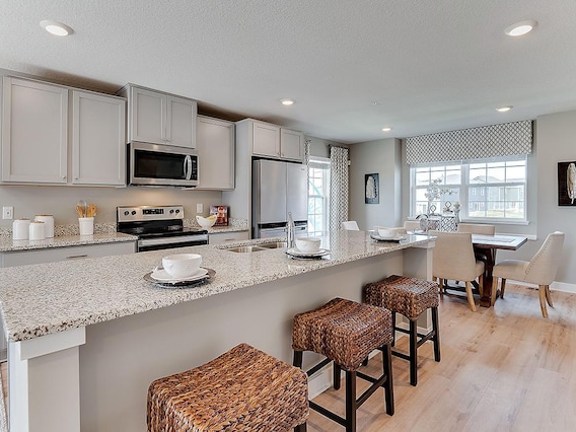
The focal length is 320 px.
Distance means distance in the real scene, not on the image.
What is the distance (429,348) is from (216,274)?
2.16 metres

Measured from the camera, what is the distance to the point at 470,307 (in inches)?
143

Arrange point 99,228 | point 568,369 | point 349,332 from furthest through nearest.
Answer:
point 99,228 > point 568,369 > point 349,332

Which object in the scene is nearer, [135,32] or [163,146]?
[135,32]

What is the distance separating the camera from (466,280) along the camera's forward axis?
142 inches

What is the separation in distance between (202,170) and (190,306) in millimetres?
3006

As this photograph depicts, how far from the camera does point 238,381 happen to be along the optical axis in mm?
1106

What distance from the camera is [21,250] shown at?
8.66 feet

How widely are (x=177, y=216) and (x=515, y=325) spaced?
3.99 metres

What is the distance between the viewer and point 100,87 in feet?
11.3

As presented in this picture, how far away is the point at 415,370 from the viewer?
2.15m

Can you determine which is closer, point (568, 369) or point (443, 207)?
point (568, 369)

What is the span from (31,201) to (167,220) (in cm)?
135

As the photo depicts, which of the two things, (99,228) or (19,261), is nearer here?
(19,261)

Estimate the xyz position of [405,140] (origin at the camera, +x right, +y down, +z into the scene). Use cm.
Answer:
(225, -145, 618)

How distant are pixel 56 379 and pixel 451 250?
3707 mm

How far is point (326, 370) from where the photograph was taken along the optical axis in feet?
6.99

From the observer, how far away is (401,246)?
7.41ft

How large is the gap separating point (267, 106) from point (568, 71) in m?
3.09

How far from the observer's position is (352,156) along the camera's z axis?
6.75 metres

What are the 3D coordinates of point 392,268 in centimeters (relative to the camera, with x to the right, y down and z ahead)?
(92, 46, 283)

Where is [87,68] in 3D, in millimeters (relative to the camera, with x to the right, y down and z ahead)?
(-1789, -1321, 2954)

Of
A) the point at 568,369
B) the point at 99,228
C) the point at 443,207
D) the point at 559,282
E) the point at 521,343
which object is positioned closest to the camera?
the point at 568,369
